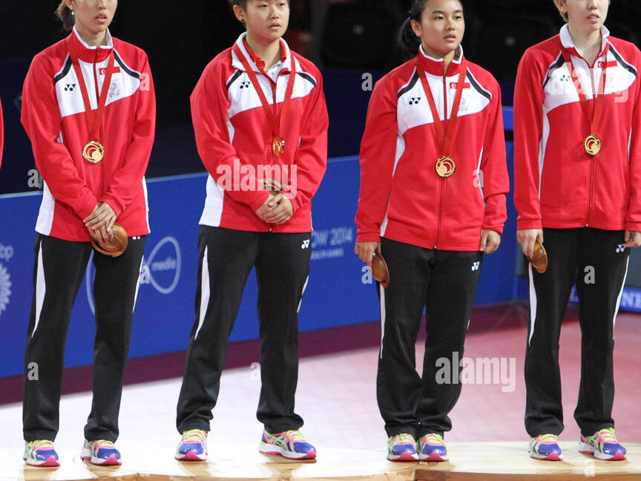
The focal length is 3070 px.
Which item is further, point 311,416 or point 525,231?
point 311,416

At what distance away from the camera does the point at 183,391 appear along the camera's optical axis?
1290 centimetres

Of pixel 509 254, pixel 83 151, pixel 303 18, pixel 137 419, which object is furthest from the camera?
pixel 303 18

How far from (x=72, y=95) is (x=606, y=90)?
226 cm

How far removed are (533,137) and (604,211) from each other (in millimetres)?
444

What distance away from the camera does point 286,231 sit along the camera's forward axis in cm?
1272

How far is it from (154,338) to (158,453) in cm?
590

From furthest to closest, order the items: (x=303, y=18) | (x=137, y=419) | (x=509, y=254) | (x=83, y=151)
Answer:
(x=303, y=18)
(x=509, y=254)
(x=137, y=419)
(x=83, y=151)

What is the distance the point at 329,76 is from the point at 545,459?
1239cm

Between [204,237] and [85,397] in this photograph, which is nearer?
[204,237]

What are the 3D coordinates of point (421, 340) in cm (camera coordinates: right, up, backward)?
(64, -64, -1960)

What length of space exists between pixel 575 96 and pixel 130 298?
205cm

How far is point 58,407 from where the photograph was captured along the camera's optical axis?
12.5 m

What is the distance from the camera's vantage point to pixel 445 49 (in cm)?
1281

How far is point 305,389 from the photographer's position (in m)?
18.1

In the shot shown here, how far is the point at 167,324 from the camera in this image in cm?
1899

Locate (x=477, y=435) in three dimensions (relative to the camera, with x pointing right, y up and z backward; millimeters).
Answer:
(835, -1036, -16359)

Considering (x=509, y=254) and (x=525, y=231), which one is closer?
(x=525, y=231)

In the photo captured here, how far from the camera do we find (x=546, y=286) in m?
13.0

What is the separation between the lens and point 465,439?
52.9 ft

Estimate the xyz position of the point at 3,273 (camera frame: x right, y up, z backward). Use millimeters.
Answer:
(-1818, -189, -17562)

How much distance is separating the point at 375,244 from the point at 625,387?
555cm

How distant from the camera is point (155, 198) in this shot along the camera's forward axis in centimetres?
1872
